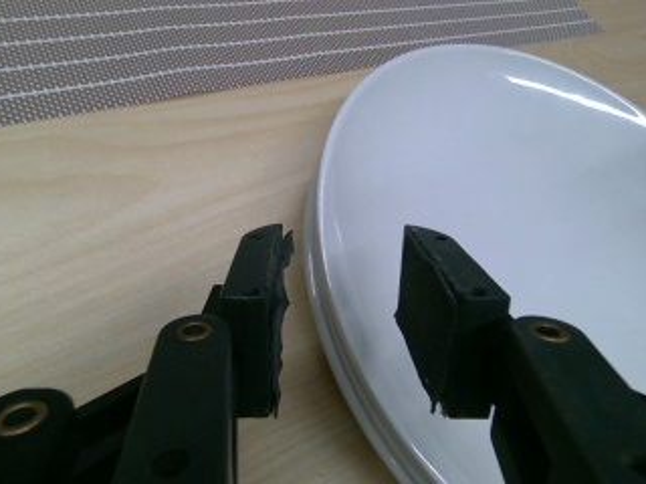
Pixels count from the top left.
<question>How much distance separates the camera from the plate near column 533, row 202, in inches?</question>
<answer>Approx. 8 inches</answer>
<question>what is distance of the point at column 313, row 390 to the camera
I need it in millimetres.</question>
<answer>Approx. 135 millimetres</answer>
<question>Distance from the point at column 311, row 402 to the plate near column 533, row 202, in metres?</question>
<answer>Approx. 0.13 metres</answer>
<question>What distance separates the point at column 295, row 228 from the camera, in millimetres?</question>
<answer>Approx. 160 millimetres</answer>
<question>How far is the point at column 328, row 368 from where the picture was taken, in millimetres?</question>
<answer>Approx. 140 millimetres</answer>
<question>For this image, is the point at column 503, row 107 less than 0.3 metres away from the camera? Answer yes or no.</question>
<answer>Yes</answer>
